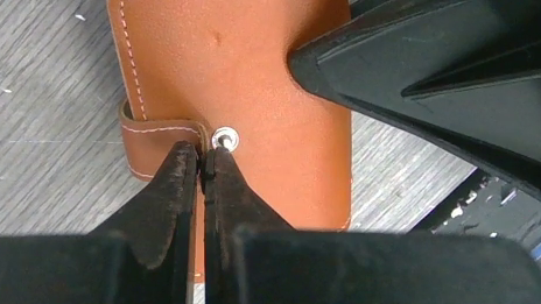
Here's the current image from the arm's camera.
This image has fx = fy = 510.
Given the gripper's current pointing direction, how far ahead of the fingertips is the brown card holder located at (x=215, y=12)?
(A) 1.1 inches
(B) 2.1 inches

A

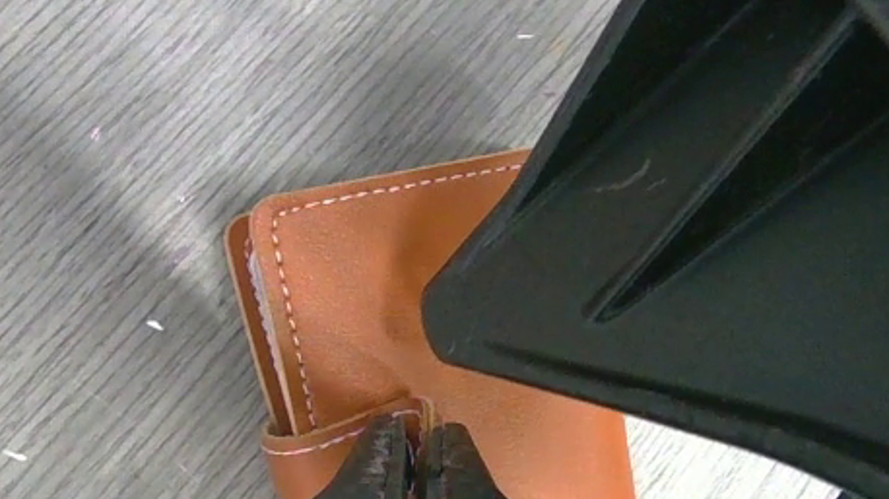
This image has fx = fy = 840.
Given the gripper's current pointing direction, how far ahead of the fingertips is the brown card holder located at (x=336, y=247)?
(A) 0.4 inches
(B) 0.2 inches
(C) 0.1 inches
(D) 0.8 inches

D

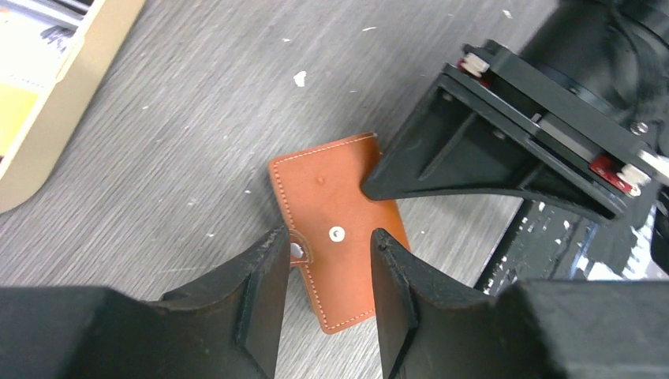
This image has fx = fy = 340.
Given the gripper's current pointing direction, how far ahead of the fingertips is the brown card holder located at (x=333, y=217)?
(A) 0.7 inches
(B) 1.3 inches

B

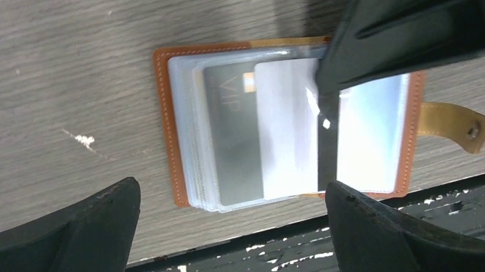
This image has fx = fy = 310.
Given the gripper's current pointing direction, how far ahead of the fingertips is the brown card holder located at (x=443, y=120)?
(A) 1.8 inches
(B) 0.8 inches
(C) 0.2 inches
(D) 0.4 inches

A

